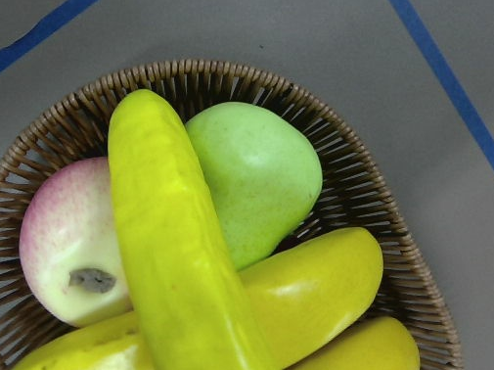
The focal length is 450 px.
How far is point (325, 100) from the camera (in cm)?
27.5
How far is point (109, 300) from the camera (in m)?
0.201
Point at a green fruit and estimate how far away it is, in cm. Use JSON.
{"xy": [260, 166], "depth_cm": 20.3}
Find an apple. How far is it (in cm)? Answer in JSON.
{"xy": [71, 264], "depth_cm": 19.7}
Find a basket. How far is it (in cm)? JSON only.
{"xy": [13, 325], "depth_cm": 23.6}
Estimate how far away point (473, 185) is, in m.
0.290
